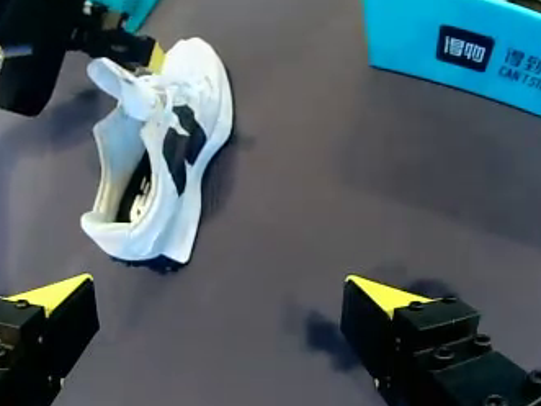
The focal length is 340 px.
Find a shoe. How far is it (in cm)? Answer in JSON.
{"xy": [170, 121], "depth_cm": 36.0}
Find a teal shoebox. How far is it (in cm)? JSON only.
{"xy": [453, 36], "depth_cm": 25.1}
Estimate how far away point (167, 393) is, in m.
0.328
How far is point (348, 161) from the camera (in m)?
0.345
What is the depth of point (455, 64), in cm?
28.2
